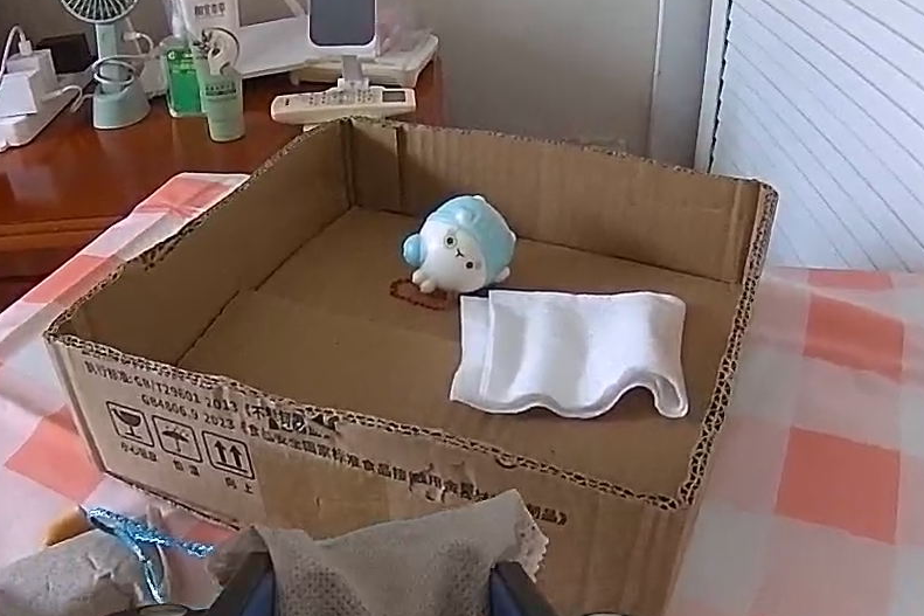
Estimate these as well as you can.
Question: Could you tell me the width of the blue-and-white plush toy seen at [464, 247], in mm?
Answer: Around 52 mm, I'd say.

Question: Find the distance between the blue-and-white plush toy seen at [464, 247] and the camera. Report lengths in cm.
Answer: 41.4 cm from the camera.

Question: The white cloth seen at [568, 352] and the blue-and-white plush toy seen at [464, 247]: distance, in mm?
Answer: Just about 75 mm.

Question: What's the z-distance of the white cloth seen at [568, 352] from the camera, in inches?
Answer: Looks like 15.0 in.

